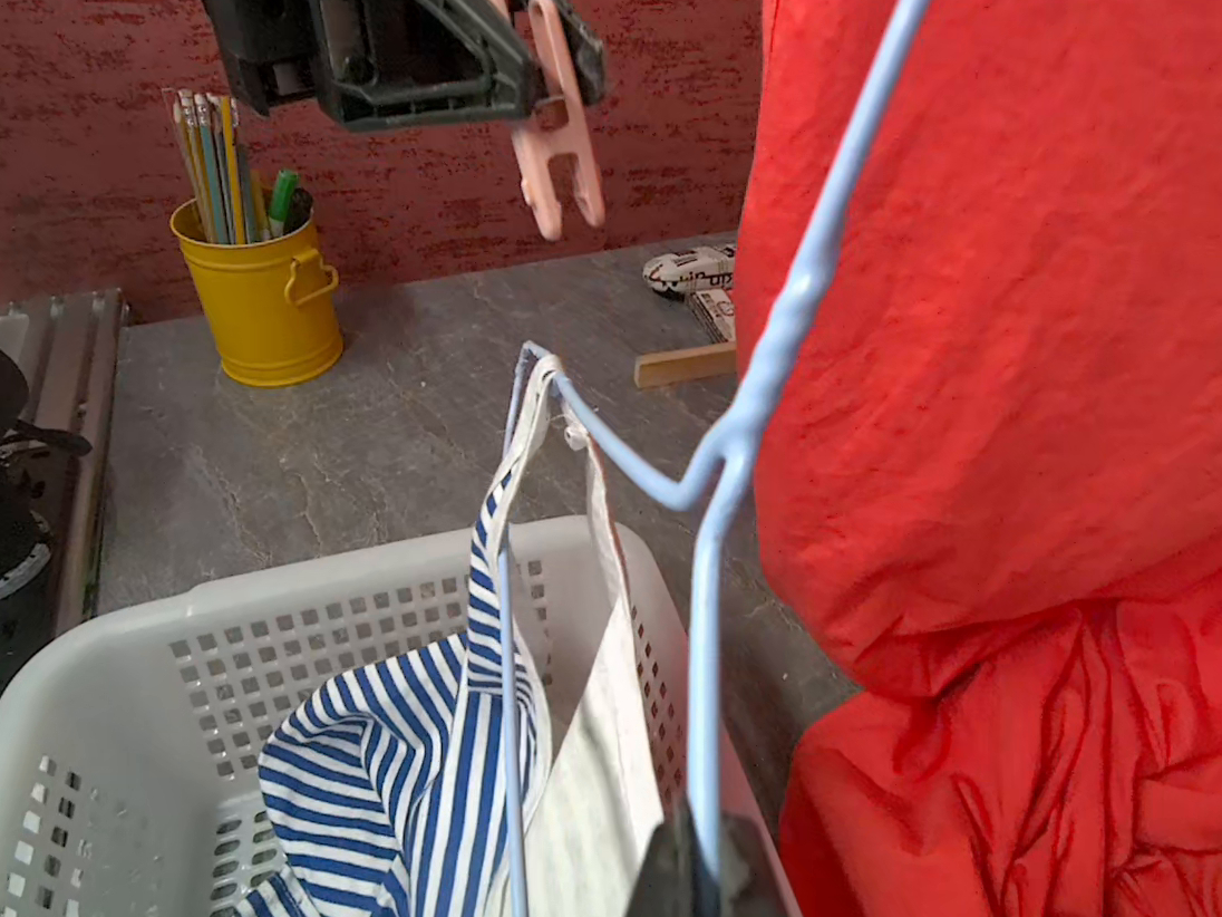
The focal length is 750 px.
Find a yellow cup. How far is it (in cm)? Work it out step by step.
Position in the image: (264, 288)
Edges: (203, 307), (325, 262)
Size in the image = sqrt((325 - 203)**2 + (307 - 262)**2) = 130 px
True size ~ 9.3 cm
Depth = focal length * true size / size in the image = 750 * 9.3 / 130 = 53.7 cm
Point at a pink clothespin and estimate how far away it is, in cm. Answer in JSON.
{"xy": [540, 140], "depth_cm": 21.6}
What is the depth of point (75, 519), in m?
0.482
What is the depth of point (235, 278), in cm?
54.1
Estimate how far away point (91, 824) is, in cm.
30.3
